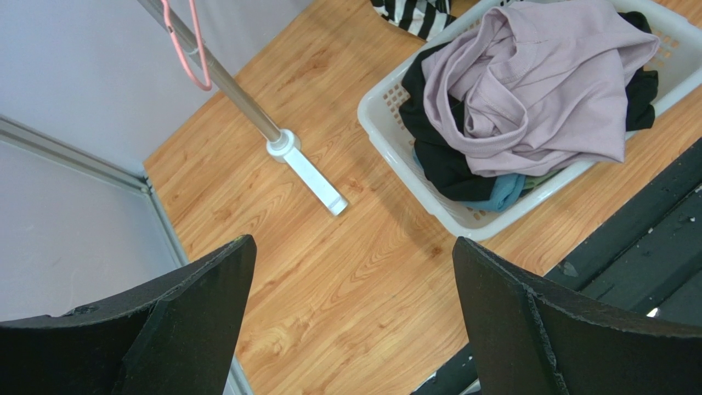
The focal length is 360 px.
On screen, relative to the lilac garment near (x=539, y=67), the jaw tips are lower.
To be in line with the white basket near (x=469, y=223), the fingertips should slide 0.134 meters right.
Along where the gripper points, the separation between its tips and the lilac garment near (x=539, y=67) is 0.281 meters.
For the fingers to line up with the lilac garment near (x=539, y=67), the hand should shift 0.200 meters right.
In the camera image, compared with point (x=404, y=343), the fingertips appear higher.
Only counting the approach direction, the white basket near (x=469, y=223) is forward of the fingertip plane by 0.171 meters.
